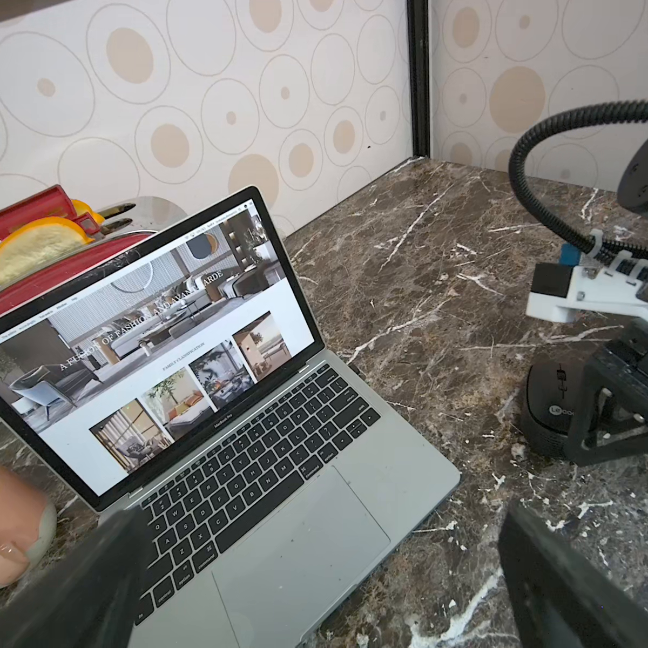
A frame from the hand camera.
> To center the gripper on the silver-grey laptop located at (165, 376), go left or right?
Left
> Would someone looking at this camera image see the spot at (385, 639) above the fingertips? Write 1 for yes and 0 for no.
0
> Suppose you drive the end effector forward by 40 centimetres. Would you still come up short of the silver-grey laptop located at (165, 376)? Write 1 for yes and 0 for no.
0
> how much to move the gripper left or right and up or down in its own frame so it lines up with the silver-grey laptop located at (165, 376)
16.1 centimetres to the left, 12.7 centimetres down
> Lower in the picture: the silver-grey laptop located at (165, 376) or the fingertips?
The fingertips
